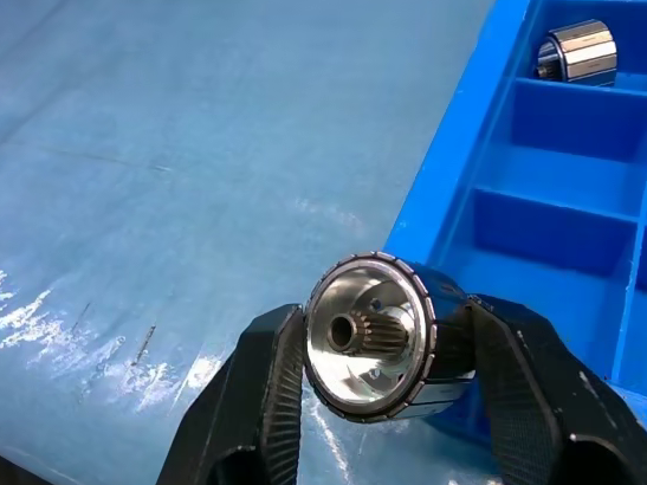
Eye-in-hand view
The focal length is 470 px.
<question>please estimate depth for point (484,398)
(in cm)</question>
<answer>Somewhere near 9.0 centimeters.</answer>
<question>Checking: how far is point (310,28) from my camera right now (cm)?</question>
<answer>29.3 centimeters or so.</answer>
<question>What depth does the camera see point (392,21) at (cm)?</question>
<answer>It's about 28.0 centimeters away.</answer>
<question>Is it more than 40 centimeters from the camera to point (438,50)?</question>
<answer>No</answer>
